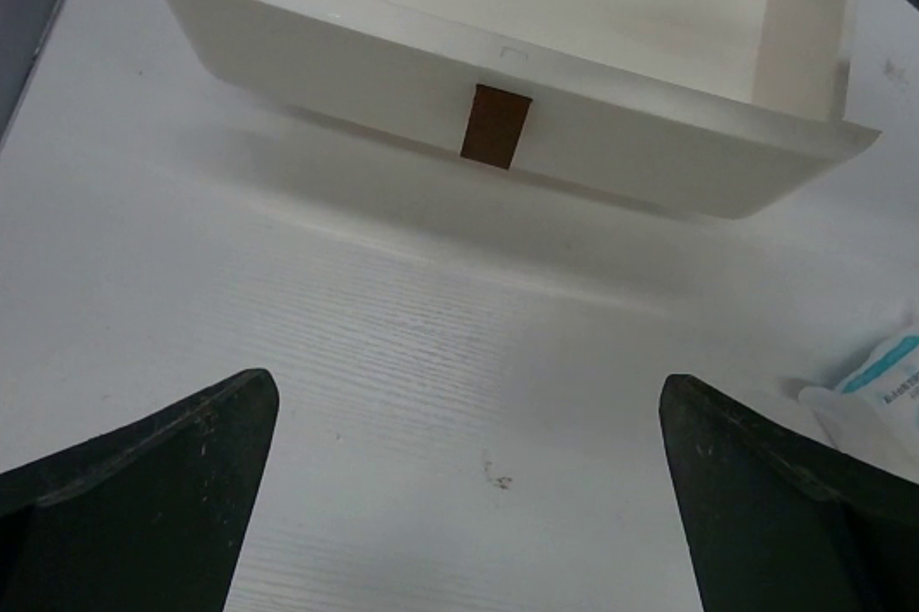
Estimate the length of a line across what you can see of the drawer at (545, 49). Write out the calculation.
Real size ~ 24.9 cm
Opposite edges: (195, 49), (845, 49)
Size in pixels = 845 - 195 = 650 px
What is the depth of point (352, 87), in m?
0.263
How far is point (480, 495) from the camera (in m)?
0.333
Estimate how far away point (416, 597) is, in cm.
32.0
